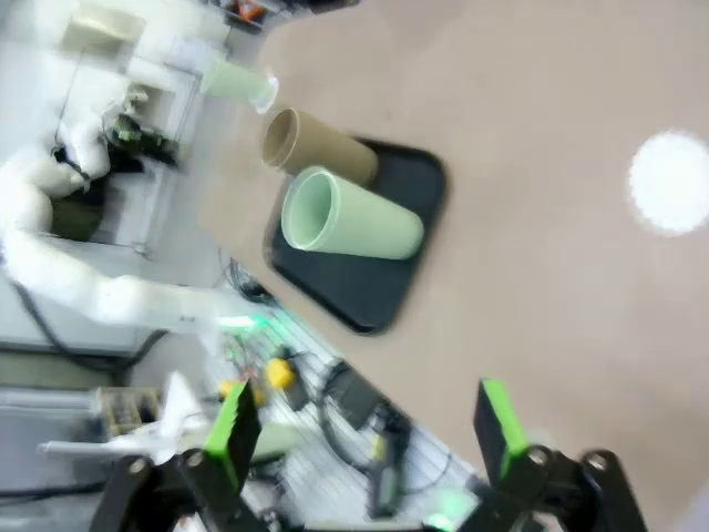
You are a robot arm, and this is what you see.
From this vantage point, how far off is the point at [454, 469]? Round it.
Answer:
58 cm
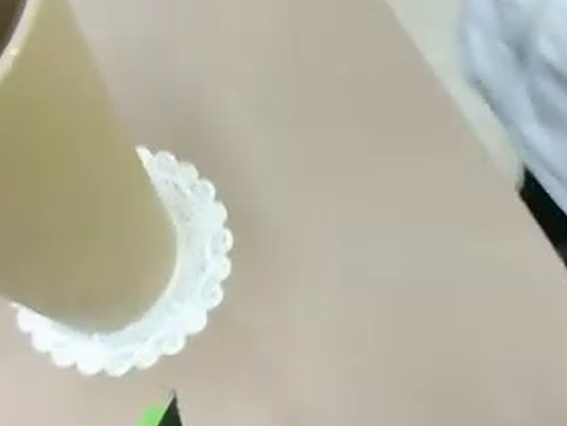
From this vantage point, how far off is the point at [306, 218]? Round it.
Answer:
29 cm
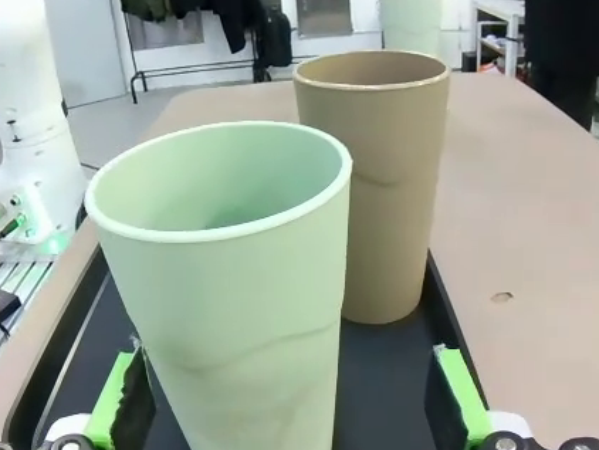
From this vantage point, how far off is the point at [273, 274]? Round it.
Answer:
14 cm
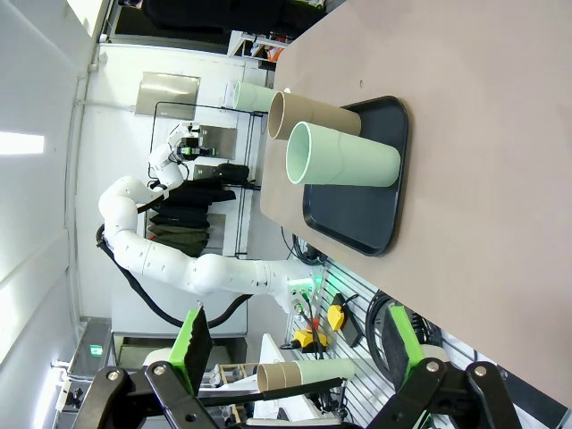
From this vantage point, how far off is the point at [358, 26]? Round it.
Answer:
59 cm
